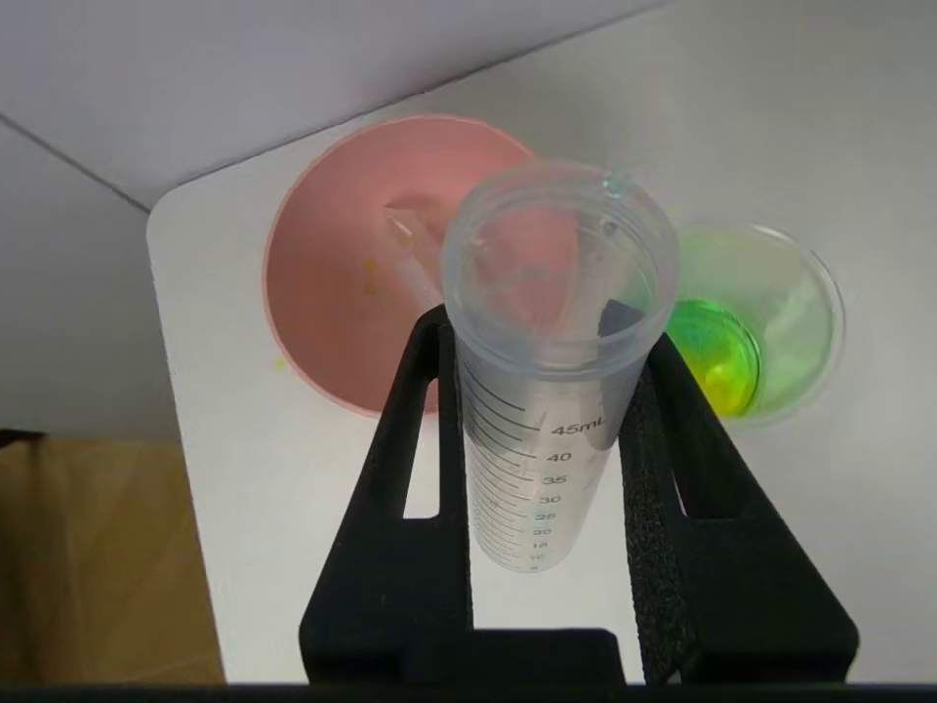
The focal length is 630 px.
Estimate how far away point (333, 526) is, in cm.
35.6
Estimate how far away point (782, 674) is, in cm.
6.4
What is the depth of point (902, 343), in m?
0.332
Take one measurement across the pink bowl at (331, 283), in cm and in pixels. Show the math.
True size ≈ 14.0 cm
Edge pixels: (295, 366), (445, 116)
Size in pixels = √((445 − 295)² + (366 − 116)²) = 292 px
